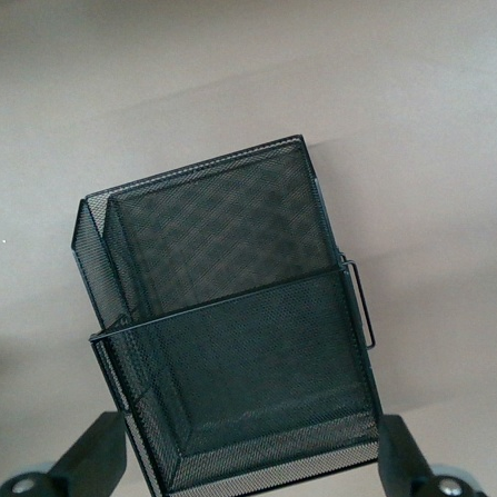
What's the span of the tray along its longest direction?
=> 367 millimeters
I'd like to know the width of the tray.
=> 253 millimeters
